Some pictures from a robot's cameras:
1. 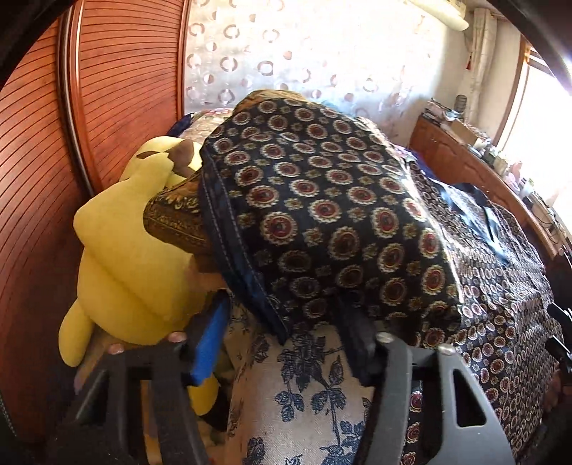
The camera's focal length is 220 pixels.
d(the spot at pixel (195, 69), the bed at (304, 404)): 82.1 inches
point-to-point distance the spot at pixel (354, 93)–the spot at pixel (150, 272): 80.7 inches
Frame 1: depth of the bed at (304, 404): 3.6 inches
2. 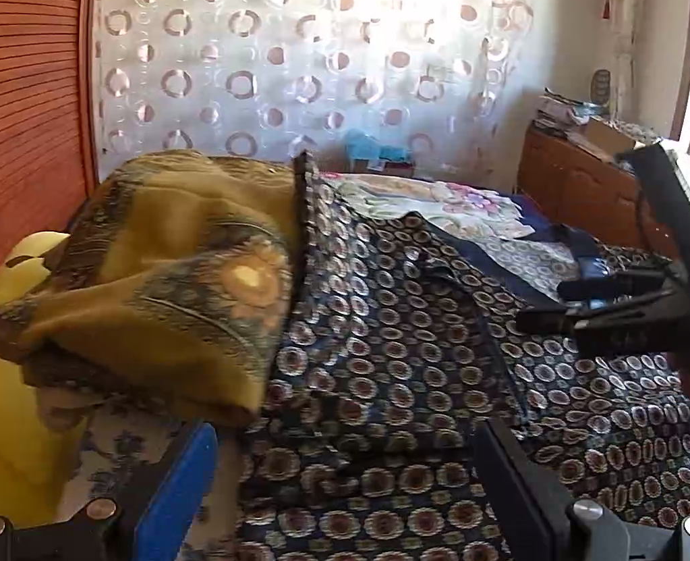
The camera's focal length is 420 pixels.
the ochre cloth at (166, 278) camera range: 7.3 inches
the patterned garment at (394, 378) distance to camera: 9.0 inches
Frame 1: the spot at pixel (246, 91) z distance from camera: 60.5 inches
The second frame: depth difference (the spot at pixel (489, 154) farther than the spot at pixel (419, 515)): 76.4 inches
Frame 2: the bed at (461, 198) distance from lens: 54.8 inches
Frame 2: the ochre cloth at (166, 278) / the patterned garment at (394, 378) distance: 5.2 inches
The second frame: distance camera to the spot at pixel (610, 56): 65.2 inches
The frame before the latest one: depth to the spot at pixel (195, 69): 52.3 inches
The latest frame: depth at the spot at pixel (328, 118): 76.2 inches
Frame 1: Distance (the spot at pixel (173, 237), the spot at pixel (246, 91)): 75.0 inches
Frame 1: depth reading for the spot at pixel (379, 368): 2.3 inches
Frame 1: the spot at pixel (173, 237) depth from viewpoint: 4.6 inches
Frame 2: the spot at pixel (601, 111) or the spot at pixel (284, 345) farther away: The spot at pixel (601, 111)
